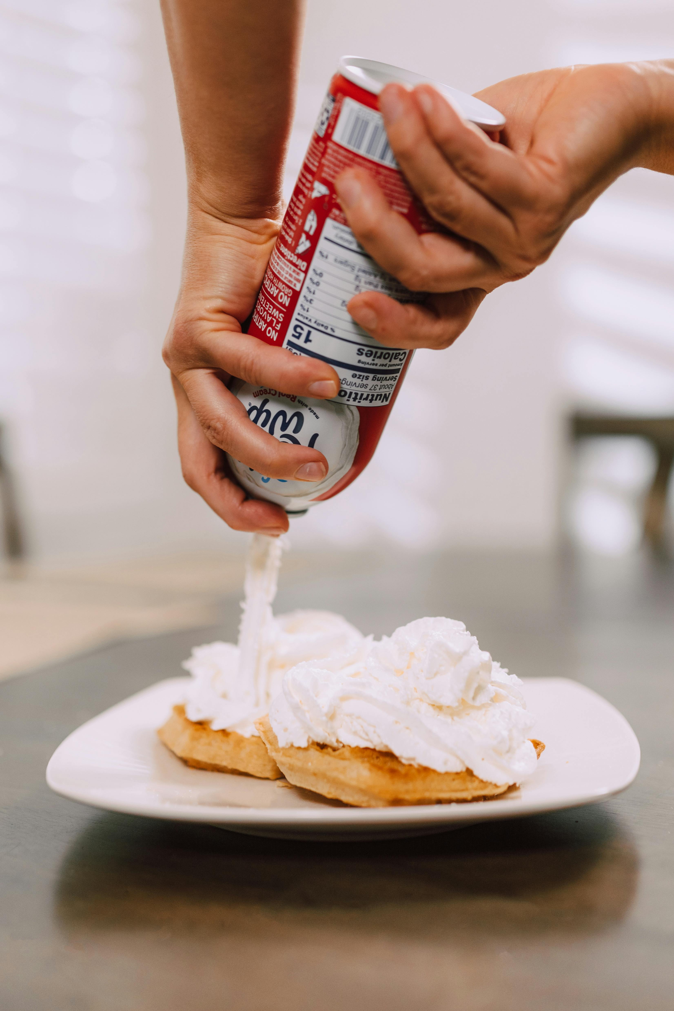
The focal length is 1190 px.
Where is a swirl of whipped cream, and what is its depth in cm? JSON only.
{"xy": [412, 703], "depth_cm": 42.8}
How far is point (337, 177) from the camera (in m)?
0.40
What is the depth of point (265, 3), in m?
0.46
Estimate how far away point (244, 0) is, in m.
0.45
